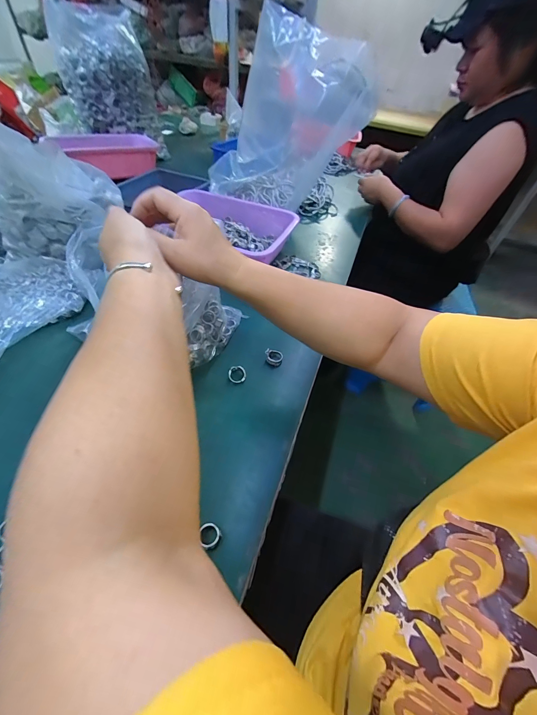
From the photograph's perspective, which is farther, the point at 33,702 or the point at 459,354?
the point at 459,354

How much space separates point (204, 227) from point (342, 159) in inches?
41.26

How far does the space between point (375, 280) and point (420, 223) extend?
0.217 m

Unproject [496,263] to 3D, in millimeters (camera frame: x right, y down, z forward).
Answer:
(1537, -635, 1933)

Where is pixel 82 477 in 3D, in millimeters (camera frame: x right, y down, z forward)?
(-68, 44, 109)

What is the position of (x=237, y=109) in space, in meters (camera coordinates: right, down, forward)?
(-0.119, -0.965, 1.131)

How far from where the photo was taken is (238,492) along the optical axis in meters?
0.329

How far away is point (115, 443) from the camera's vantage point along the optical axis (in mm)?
121

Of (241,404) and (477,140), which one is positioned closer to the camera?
(241,404)

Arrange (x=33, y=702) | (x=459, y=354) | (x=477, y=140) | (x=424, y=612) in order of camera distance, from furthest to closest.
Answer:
(x=477, y=140) > (x=459, y=354) > (x=424, y=612) > (x=33, y=702)

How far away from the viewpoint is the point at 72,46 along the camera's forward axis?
85.5 centimetres

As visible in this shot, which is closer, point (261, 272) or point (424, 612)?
point (424, 612)

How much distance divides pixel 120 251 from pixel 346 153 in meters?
1.214

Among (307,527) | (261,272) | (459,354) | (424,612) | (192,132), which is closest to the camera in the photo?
(424,612)

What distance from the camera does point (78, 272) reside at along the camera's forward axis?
1.282ft

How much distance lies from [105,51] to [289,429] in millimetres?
1229

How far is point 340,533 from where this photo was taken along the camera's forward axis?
0.414m

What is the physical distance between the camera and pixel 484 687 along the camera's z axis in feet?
0.474

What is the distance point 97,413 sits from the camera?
0.423 ft

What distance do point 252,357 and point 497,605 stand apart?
1.206 ft

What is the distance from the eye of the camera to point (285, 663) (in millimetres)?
86

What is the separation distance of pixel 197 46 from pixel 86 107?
1.705 metres

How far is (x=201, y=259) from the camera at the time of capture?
0.947ft
